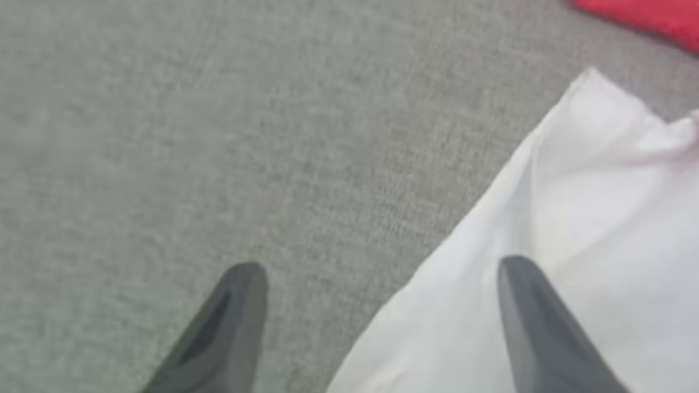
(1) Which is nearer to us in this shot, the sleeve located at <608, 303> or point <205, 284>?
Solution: The sleeve located at <608, 303> is closest.
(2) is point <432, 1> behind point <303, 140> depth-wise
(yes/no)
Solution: yes
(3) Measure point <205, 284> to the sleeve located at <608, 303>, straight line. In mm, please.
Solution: That's roughly 92 millimetres.
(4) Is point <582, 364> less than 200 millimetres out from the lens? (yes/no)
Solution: yes
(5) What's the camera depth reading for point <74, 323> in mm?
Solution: Maybe 141 millimetres.
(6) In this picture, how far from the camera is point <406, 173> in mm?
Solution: Estimated at 158 millimetres.
